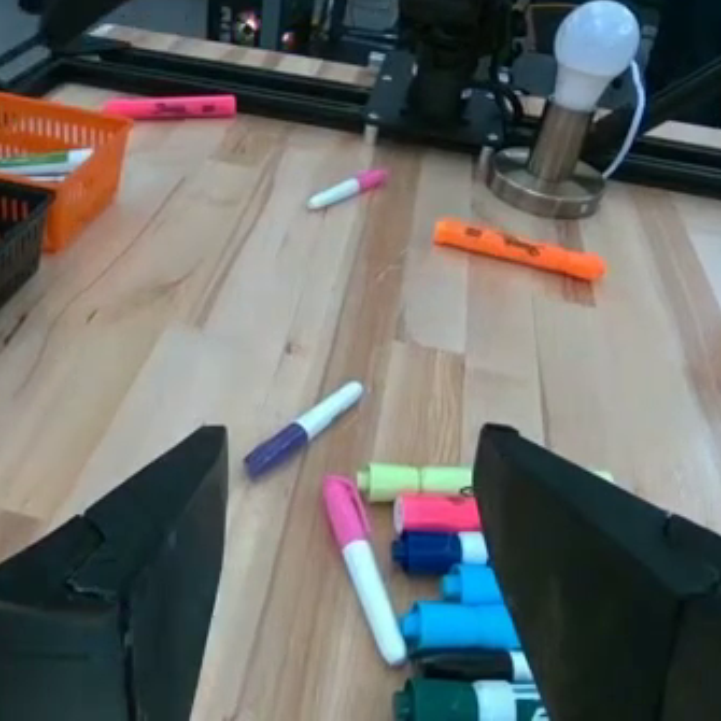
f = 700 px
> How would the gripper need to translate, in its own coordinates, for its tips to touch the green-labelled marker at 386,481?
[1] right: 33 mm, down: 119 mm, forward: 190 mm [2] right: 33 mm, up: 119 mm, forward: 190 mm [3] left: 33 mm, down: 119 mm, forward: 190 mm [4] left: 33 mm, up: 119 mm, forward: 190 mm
1
